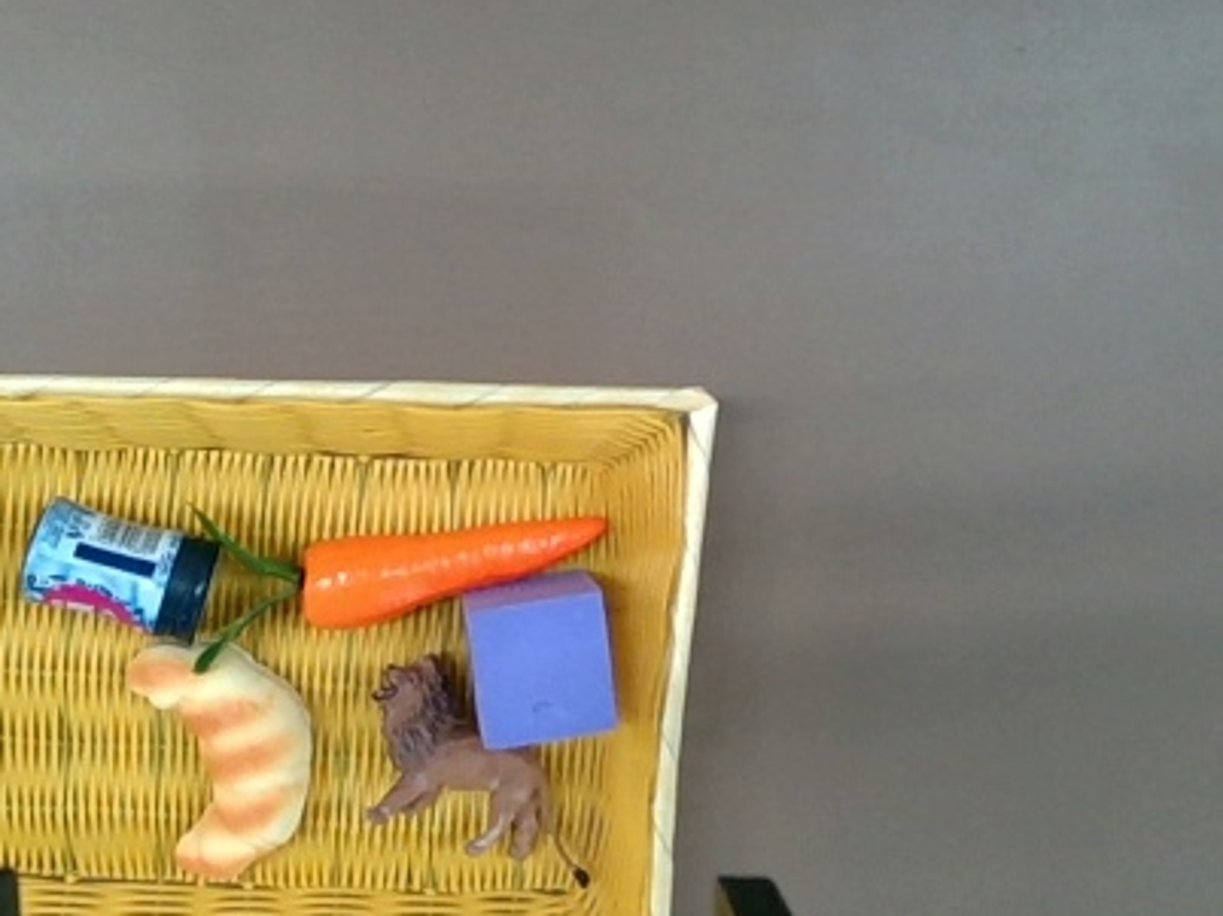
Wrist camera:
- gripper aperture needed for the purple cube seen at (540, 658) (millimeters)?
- 61mm.
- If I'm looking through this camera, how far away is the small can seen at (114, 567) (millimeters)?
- 510mm.
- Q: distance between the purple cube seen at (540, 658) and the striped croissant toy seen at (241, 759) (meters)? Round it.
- 0.14m.
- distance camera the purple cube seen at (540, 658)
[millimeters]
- 505mm.
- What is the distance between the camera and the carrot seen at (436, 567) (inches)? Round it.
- 21in.
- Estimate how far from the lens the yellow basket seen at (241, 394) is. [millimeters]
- 477mm.
